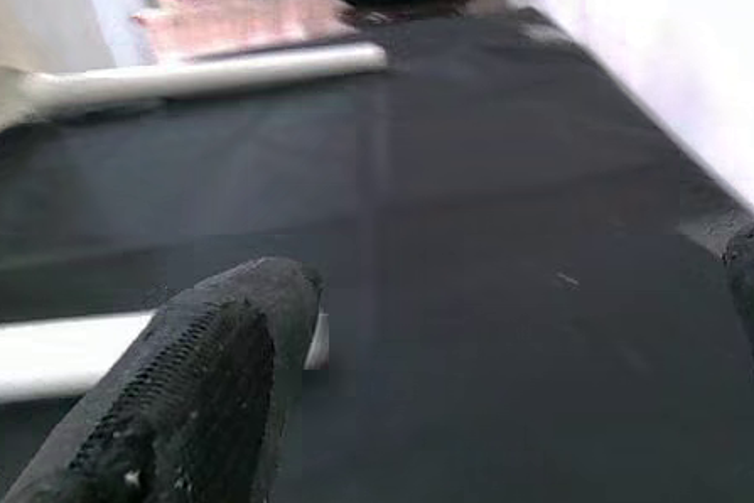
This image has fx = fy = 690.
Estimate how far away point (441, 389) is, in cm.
27.7
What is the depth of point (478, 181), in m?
0.45
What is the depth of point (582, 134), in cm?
50.4
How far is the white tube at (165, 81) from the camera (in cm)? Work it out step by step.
Physical span: about 38.0 cm
Endpoints: (27, 95), (386, 61)
Span in the image = sqrt((386 - 27)^2 + (95 - 61)^2) = 361 px
Depth = focal length * physical span / span in the image = 690 * 38.0 / 361 = 72.6 cm
